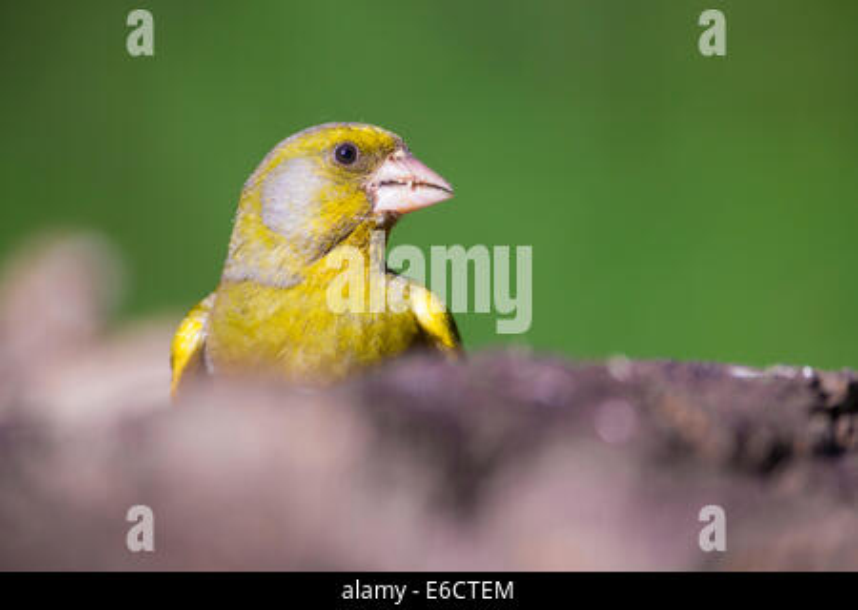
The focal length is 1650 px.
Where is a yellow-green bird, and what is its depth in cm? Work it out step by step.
Pixel: (311, 265)
Edge pixels: (174, 391), (399, 140)
Apparent size = sqrt((399 - 174)**2 + (391 - 140)**2) = 337 px
Real size ~ 6.2 cm
Distance = focal length * real size / apparent size = 1650 * 6.2 / 337 = 30.4 cm
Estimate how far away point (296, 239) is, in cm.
30.3
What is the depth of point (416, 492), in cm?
19.8
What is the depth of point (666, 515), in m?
0.201
